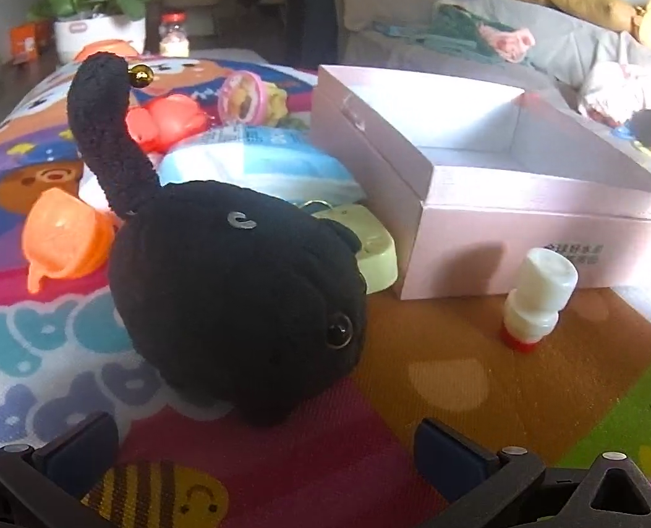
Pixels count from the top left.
Q: What's the as-the-crow-flies distance from the grey sofa at pixel (542, 46) to the point at (339, 33)? Answer in m.
A: 0.92 m.
Q: What's the as-the-crow-flies distance from the point at (357, 515) to the point at (347, 1)? Answer in m.
A: 2.08 m.
Q: What's the as-the-crow-flies distance from the point at (431, 381) to the point at (543, 55)? Answer in m.
A: 1.80 m.
Q: What's the as-the-crow-flies distance from the point at (365, 11) to the point at (185, 91)? Answer in m.
A: 1.70 m.
Q: Estimate depth: the grey sofa at pixel (542, 46). Answer in m.
A: 1.52 m.
Q: what is distance of the point at (347, 1) to the camera
Answer in m.
A: 1.79 m.
Q: Judging by depth only, is the point at (431, 381) nearer to the viewer than the point at (543, 55)?
A: Yes.
